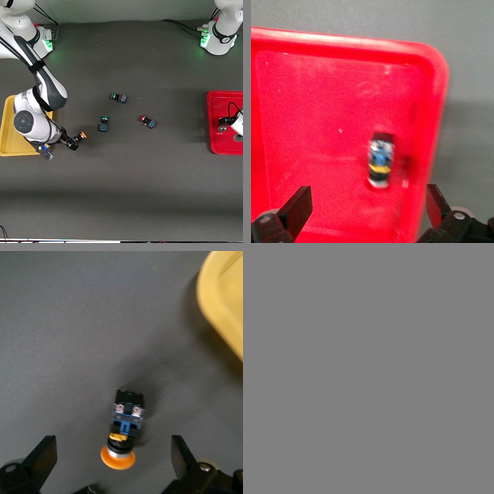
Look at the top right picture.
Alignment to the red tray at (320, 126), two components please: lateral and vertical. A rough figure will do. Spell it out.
Eight centimetres left, five centimetres up.

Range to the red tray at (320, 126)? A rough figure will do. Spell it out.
Twenty-seven centimetres.

